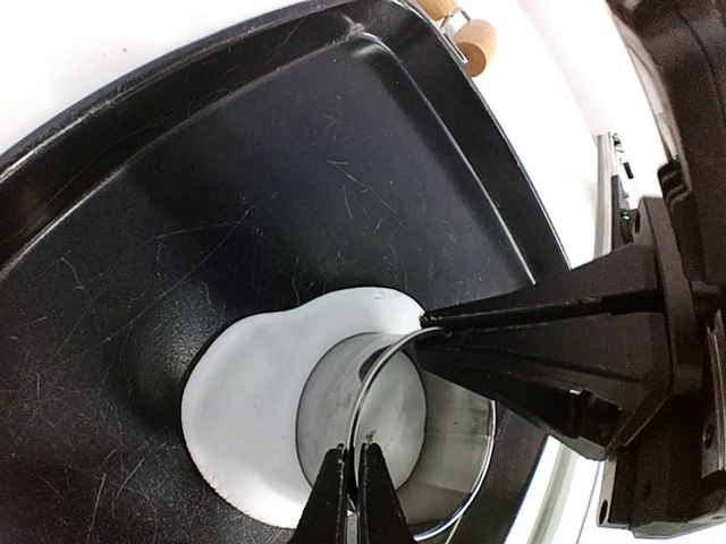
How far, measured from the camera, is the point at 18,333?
6.6cm

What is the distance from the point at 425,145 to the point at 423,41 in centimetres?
6.2

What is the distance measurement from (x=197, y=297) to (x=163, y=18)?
90mm

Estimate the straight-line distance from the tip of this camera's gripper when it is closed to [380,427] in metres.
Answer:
0.04

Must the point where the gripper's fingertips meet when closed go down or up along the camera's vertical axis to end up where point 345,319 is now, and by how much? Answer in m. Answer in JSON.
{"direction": "up", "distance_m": 0.035}

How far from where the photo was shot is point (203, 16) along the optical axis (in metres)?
0.10

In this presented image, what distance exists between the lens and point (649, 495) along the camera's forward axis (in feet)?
0.23

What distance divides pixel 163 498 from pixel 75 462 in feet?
0.08

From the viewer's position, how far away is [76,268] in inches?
3.04

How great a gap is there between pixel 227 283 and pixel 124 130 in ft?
0.17

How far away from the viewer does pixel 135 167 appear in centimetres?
8.9

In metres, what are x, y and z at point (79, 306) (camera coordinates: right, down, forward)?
(-0.066, 0.010, 0.077)

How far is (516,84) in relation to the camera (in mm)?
261

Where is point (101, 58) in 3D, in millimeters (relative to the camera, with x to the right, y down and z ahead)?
(-72, -59, 83)

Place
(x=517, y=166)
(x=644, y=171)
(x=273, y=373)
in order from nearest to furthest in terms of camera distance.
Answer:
(x=273, y=373) → (x=517, y=166) → (x=644, y=171)

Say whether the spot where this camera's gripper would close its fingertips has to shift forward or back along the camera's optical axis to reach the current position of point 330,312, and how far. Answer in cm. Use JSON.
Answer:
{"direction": "forward", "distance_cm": 2.8}

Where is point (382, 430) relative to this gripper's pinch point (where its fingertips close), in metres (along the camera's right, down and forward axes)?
(0.011, 0.005, 0.034)

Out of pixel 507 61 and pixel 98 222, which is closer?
pixel 98 222

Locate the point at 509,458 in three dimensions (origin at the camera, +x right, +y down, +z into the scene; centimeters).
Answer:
(8.4, 10.3, 17.6)

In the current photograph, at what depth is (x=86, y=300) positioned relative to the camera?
0.08 meters

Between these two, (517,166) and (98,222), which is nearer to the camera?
(98,222)

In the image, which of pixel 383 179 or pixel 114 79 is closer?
pixel 114 79

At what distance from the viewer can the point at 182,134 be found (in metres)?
0.10

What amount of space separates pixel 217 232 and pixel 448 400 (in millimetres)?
102

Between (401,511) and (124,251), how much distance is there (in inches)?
3.43

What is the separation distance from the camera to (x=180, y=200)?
0.10 meters

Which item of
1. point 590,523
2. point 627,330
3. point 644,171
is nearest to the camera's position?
point 627,330
